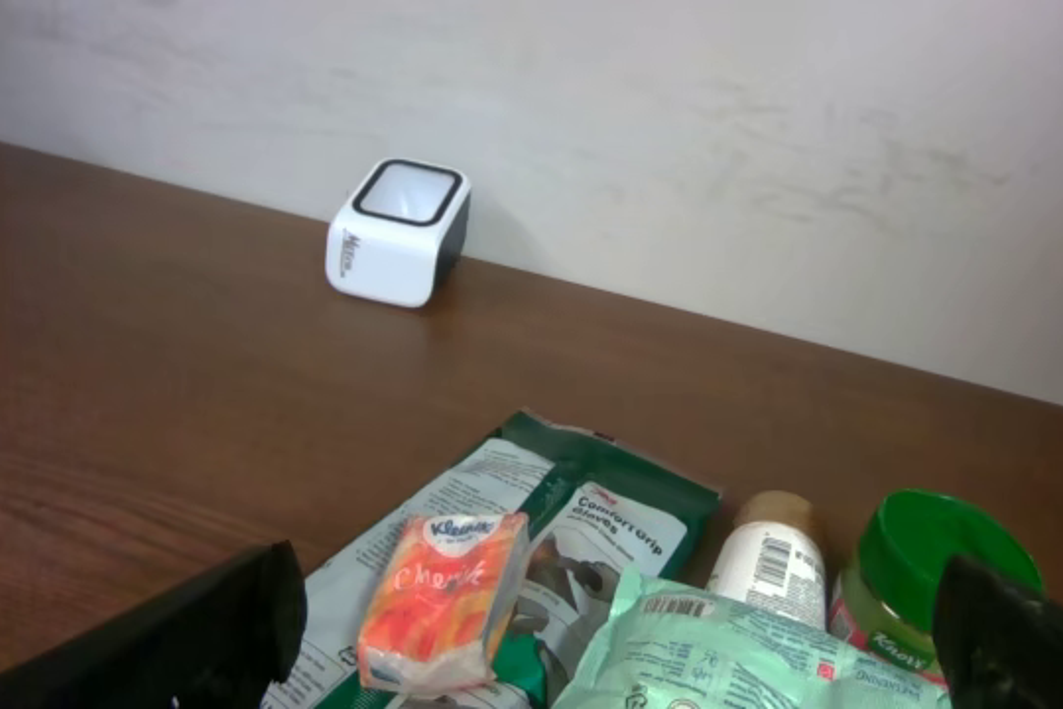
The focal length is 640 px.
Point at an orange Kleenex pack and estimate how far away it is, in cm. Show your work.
Location: (439, 611)
Edges: (381, 581), (509, 620)
Apparent span = √((509 - 381)² + (620 - 581)²) = 134 px
Physical span ≈ 5.4 cm
Distance = focal length × physical span / apparent span = 640 × 5.4 / 134 = 25.8 cm
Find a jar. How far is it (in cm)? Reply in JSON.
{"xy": [926, 528], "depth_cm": 26.9}
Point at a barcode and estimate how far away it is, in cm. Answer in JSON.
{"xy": [776, 550], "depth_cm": 29.0}
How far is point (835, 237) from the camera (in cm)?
58.0
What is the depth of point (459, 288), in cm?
57.5
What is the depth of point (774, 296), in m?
0.62
